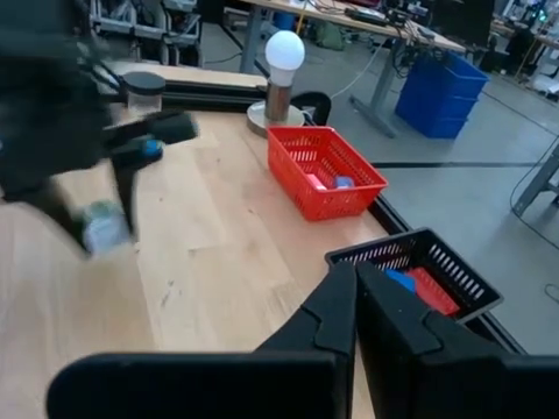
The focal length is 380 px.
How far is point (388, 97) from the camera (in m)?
3.67
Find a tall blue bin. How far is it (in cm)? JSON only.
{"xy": [440, 92], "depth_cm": 301.4}
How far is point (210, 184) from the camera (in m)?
0.47
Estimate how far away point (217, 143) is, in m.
0.55
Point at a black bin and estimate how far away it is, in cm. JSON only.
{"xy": [424, 271], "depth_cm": 43.3}
